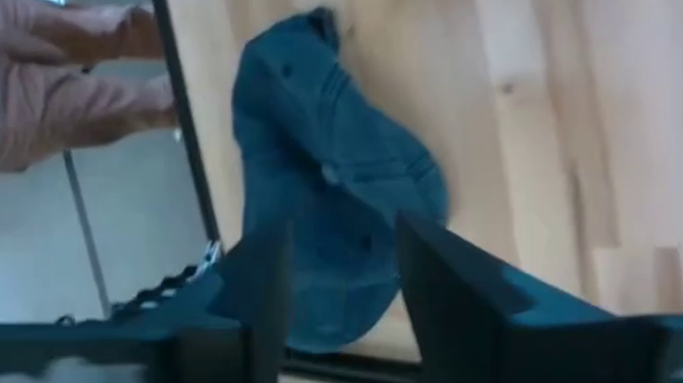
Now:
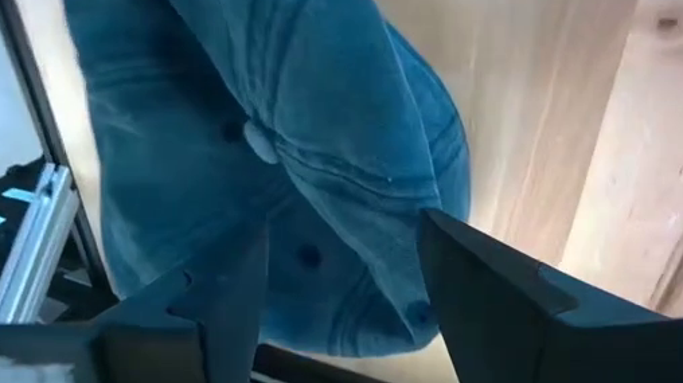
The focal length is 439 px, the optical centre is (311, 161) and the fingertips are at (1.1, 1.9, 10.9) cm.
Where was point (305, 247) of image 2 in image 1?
[362, 233]
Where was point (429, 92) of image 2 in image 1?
[410, 141]
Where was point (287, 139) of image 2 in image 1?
[342, 163]
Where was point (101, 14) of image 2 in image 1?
[253, 137]
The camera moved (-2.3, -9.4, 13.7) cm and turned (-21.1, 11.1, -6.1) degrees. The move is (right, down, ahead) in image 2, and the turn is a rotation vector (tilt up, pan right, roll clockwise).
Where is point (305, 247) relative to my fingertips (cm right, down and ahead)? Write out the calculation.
Match in image 1: (362, 233)
Lens distortion: small
Corrected for the turn = (362, 233) rotated by (21.1, -11.1, 6.1) degrees = (277, 70)
Parallax in y = 70 − 247 = -177 px
Pixels from centre = 70 − 161 = -91 px
Depth = (focal length × move down − pixels from centre × move ahead) ÷ parallax = (439 × (-9.4) − (-91) × 13.7) ÷ (-177) = (-4126.6 − (-1246.7)) ÷ (-177) = -2879.9 ÷ (-177) = 16.3 cm
Right of the camera = (x − centre x) × depth ÷ focal length = (305 − 311) × 16.3 ÷ 439 = -0.2 cm
Down from the camera = (y − centre y) × depth ÷ focal length = (247 − 161) × 16.3 ÷ 439 = 3.2 cm
From the fingertips = (right, down, depth) − fingertips = (-0.2, 3.2, 16.3) − (1.1, 1.9, 10.9) = (-1.3, 1.3, 5.4) cm
If I closed now, would that point be between the fingertips? no
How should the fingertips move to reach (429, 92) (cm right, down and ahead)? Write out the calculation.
Match in image 1: (410, 141)
Lens distortion: small
Corrected for the turn = (410, 141) rotated by (21.1, -11.1, 6.1) degrees = (338, -22)
Parallax in y = -22 − 92 = -114 px
Pixels from centre = -22 − 161 = -183 px
Depth = (focal length × move down − pixels from centre × move ahead) ÷ parallax = (439 × (-9.4) − (-183) × 13.7) ÷ (-114) = (-4126.6 − (-2507.1)) ÷ (-114) = -1619.5 ÷ (-114) = 14.2 cm
Right of the camera = (x − centre x) × depth ÷ focal length = (429 − 311) × 14.2 ÷ 439 = 3.8 cm
Down from the camera = (y − centre y) × depth ÷ focal length = (92 − 161) × 14.2 ÷ 439 = -2.2 cm
From the fingertips = (right, down, depth) − fingertips = (3.8, -2.2, 14.2) − (1.1, 1.9, 10.9) = (2.7, -4.1, 3.3) cm
If I closed now, would that point be between the fingertips? no
